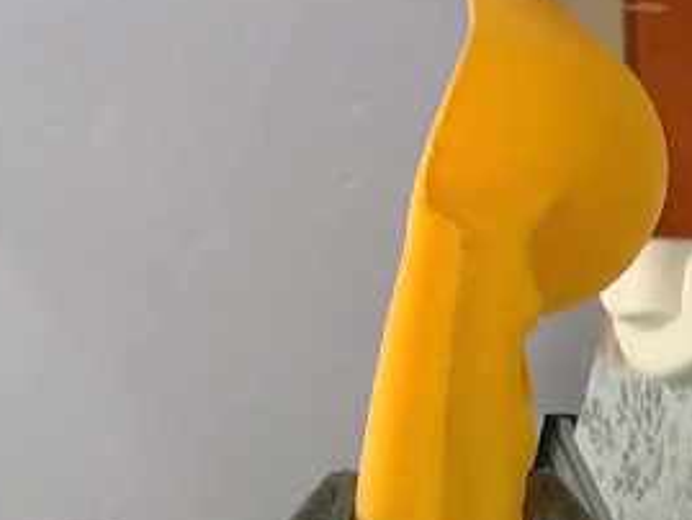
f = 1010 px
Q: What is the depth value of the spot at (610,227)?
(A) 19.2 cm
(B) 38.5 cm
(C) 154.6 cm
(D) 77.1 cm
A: A
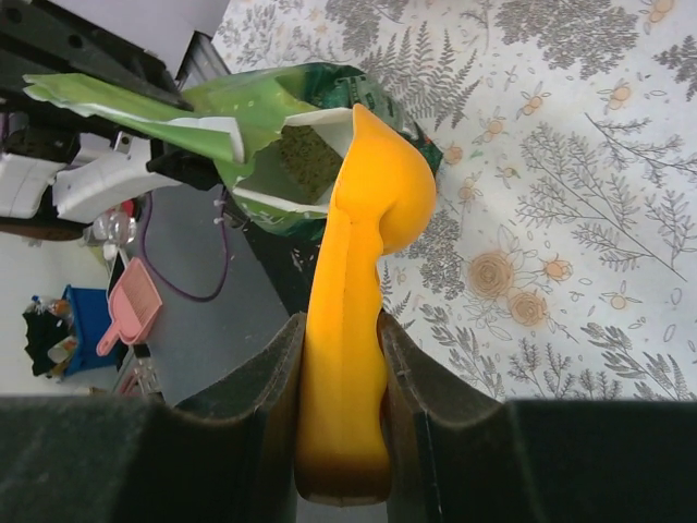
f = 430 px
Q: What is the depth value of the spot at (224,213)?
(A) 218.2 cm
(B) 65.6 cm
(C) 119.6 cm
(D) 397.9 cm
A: B
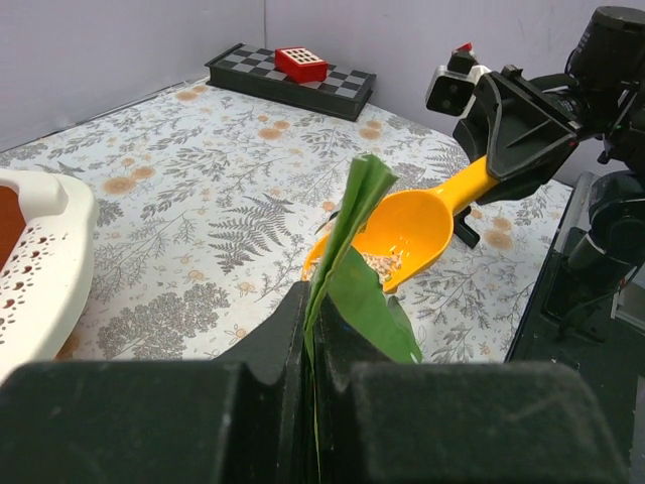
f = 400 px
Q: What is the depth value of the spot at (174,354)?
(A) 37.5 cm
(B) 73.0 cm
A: A
